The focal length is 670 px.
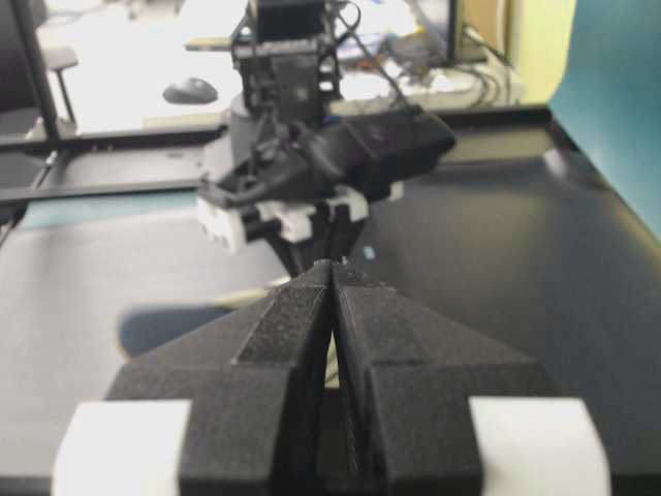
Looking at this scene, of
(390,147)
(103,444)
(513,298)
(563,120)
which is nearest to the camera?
(103,444)

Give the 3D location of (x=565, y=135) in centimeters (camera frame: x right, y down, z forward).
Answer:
(31.7, -16.1, 89.0)

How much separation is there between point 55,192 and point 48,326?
10.55 inches

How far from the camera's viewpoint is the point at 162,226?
2.466 ft

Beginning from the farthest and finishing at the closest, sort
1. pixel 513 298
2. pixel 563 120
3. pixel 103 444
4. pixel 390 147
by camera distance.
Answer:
pixel 563 120
pixel 513 298
pixel 390 147
pixel 103 444

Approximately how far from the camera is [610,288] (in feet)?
1.99

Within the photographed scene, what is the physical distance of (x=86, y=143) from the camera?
3.134 ft

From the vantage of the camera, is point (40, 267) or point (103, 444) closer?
point (103, 444)

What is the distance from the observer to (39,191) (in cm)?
82.7

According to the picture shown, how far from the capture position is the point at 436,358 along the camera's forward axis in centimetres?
6.5

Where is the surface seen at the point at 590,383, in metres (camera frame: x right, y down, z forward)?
(0.200, 0.096, 0.509)

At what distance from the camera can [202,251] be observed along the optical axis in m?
0.70

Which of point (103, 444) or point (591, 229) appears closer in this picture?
point (103, 444)

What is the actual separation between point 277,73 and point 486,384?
1.473 ft

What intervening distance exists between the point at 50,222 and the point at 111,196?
80 millimetres

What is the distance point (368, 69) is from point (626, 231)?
73.9 cm

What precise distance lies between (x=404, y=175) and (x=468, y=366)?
0.40 m

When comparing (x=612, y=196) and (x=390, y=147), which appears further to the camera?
(x=612, y=196)

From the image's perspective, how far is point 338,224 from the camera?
1.547 ft

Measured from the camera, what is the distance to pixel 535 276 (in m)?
0.63

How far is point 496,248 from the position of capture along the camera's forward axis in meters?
0.67

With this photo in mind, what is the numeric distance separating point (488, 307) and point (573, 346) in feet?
0.26

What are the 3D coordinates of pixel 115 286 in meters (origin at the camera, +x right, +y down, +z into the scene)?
(-0.207, 0.029, 0.657)
